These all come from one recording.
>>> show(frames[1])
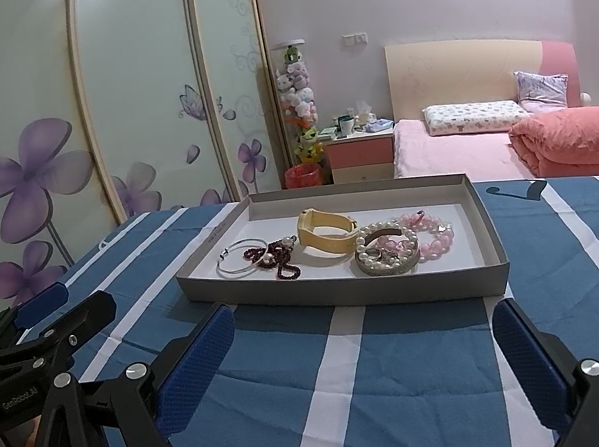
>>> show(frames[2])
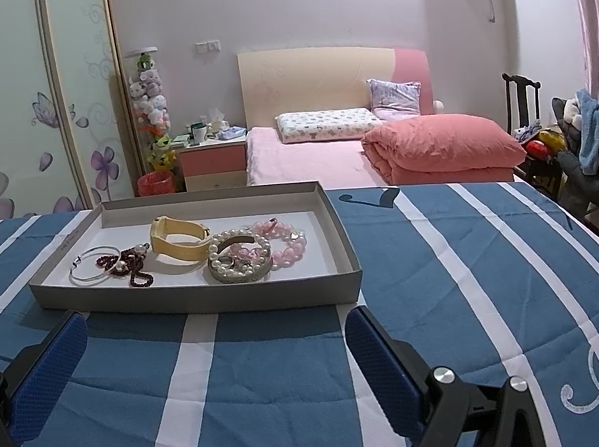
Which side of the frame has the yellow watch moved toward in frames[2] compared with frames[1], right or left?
left
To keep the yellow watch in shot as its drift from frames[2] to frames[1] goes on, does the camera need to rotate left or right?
right
